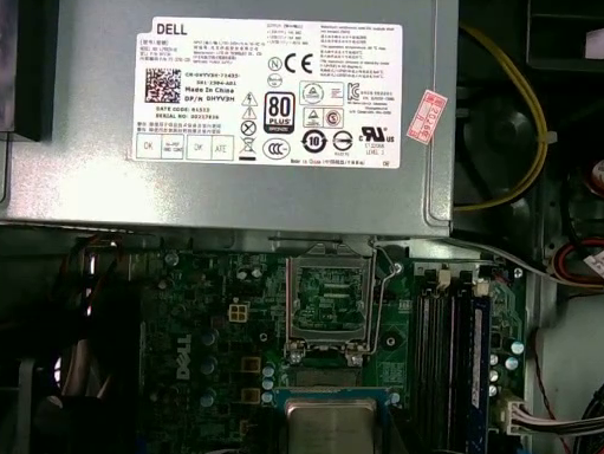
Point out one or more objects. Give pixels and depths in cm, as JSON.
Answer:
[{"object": "cpu", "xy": [330, 446], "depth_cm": 14.8}]

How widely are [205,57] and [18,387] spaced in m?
0.11

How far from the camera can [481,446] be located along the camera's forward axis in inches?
9.54

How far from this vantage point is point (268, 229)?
135 millimetres

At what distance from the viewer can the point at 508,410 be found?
9.81 inches

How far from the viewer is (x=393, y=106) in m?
0.14

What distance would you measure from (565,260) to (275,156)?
19.6 centimetres

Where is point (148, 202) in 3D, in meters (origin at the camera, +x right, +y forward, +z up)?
(-0.044, 0.135, 0.007)

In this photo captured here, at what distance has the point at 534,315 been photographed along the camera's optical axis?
28.5cm

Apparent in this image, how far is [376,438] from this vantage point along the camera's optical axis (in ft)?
0.49

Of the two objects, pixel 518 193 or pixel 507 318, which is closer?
pixel 518 193

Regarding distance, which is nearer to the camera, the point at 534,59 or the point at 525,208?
the point at 534,59

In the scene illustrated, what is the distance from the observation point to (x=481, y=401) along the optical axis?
247 mm

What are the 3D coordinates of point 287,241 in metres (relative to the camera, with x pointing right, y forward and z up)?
(-0.008, 0.282, -0.009)

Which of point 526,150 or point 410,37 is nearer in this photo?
point 410,37

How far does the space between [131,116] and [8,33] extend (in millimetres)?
37

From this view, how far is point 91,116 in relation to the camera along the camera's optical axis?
5.34 inches
